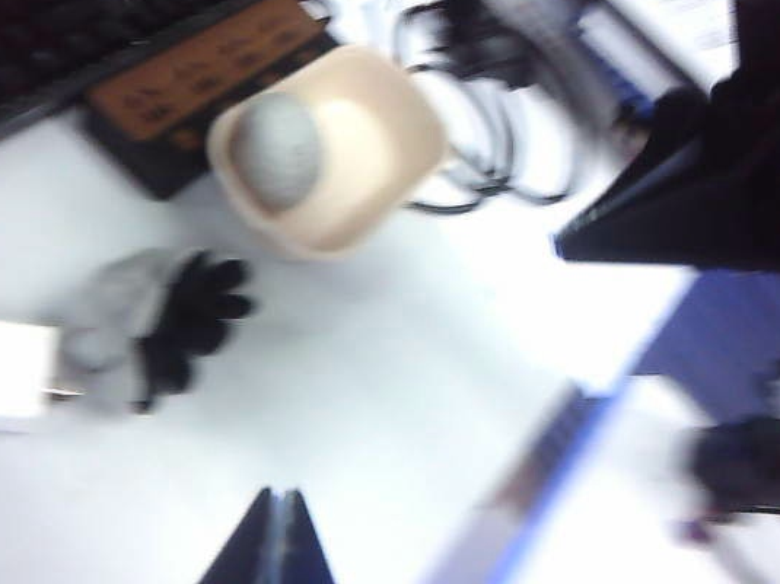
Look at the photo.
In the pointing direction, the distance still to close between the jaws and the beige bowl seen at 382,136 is 0.425 metres.
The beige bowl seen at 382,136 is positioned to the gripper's right.
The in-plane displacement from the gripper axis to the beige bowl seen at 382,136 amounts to 0.035 metres right and 0.102 metres down.
